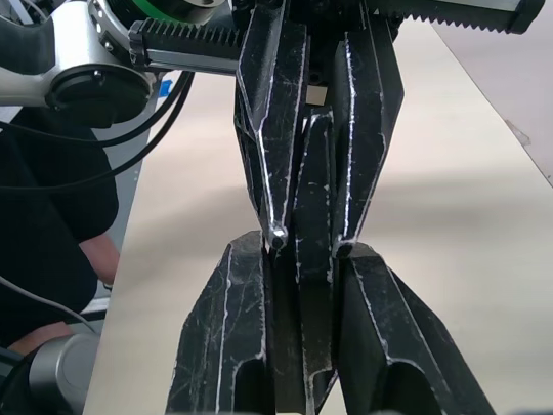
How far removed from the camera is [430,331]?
64 millimetres

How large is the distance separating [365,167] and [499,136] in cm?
36.8

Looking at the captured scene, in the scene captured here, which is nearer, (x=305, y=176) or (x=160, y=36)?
(x=305, y=176)

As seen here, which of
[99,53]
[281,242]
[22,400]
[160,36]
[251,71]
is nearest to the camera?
[281,242]

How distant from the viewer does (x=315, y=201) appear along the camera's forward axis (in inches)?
2.96

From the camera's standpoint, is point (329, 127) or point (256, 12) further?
point (256, 12)

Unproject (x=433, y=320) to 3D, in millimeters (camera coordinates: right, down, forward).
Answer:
(25, 18, 65)

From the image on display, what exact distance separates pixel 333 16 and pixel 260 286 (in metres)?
0.08

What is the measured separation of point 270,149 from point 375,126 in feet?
0.08

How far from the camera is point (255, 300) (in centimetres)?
6.4

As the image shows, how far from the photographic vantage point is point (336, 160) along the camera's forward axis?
8.6cm

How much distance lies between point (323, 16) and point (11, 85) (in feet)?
0.79

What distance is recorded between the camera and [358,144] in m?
0.08

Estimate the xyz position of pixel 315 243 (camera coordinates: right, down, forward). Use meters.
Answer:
(0.007, 0.006, 0.073)

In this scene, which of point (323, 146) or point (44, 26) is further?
point (44, 26)

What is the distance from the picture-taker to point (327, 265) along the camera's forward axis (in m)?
0.07

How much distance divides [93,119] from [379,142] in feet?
0.80

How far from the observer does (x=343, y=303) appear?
0.242 ft

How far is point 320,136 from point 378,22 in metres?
0.05

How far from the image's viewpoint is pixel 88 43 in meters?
0.24

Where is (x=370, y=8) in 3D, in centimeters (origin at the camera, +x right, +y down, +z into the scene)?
(2.5, -5.3, 10.6)

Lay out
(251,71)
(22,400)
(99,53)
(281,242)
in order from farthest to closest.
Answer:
(22,400) > (99,53) > (251,71) > (281,242)

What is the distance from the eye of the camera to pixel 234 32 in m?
0.13
